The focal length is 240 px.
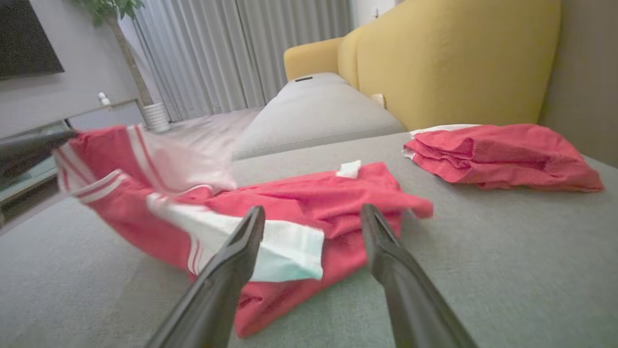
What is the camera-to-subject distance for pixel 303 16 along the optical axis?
324.0 centimetres

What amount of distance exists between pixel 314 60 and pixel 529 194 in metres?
2.842

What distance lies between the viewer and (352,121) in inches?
28.40

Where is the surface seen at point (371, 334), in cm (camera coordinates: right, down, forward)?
(4.4, 10.2, 16.9)

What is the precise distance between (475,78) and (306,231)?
0.608 meters

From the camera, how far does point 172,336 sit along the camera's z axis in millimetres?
54

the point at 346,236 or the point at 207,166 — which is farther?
the point at 207,166

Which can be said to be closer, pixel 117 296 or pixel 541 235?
pixel 541 235

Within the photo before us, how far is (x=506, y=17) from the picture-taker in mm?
488

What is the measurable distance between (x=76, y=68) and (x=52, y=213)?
9.893 ft

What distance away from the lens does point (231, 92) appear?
12.211 ft

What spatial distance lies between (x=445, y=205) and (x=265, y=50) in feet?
12.792

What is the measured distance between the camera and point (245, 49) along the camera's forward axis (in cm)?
342.8

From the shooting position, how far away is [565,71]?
51.4cm

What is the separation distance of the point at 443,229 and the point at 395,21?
2.711 feet

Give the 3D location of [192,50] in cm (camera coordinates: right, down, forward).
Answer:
(-171.2, -209.8, 343.4)

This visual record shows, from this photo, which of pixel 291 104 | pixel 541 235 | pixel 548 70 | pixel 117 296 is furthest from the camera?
pixel 291 104

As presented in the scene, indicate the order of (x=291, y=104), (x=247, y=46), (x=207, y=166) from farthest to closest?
(x=247, y=46) → (x=291, y=104) → (x=207, y=166)

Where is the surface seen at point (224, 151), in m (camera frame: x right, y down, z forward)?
(-0.694, -0.339, 1.938)

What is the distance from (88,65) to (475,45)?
11.778 feet

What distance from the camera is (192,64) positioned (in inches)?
138.77

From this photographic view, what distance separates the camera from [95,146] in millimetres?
233
